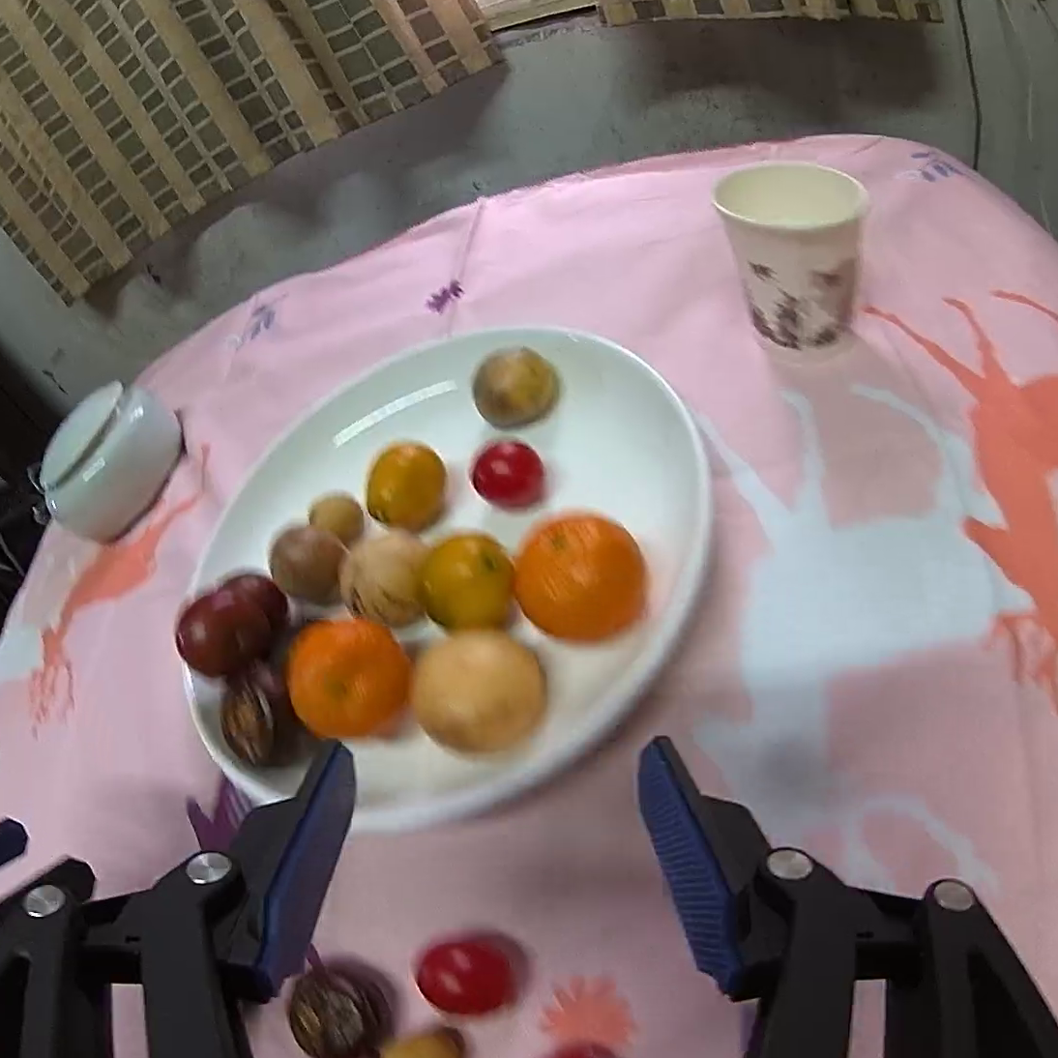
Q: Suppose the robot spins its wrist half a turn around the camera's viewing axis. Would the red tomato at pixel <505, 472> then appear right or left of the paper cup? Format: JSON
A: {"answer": "right"}
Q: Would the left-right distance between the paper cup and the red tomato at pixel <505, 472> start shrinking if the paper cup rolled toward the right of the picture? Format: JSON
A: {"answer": "no"}
